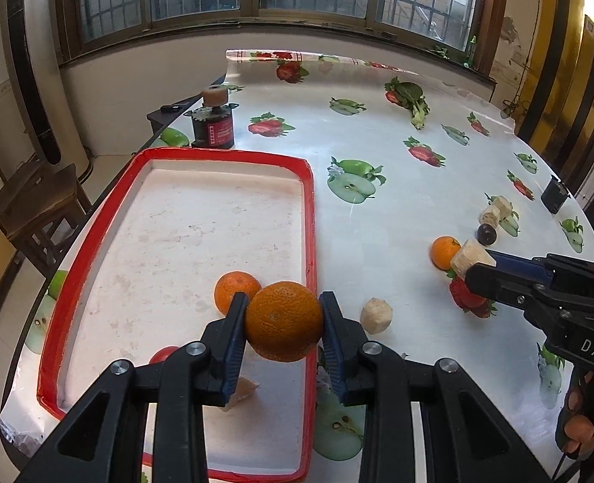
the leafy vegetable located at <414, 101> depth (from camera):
491 mm.
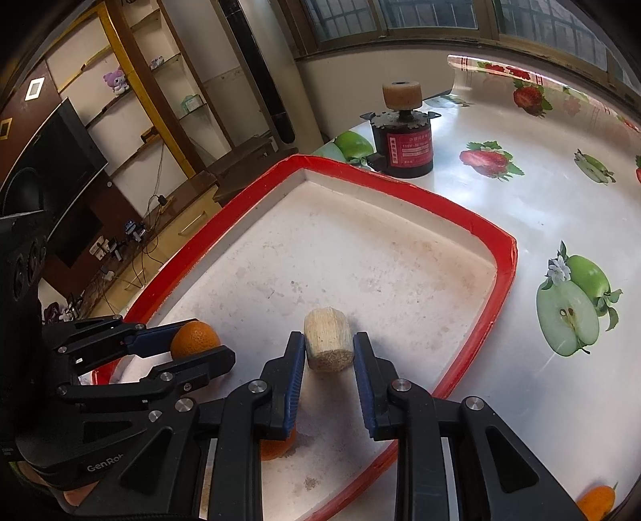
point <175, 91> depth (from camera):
1148 mm.
